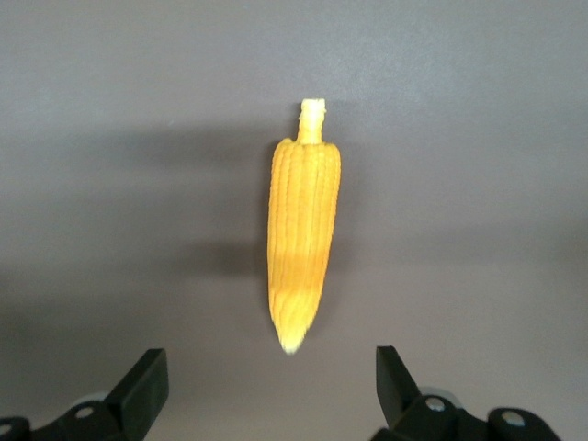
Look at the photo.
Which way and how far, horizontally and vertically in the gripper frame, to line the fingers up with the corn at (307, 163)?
Move the gripper 2.0cm to the right and 9.0cm up.
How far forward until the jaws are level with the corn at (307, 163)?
The corn at (307, 163) is 9.5cm ahead.
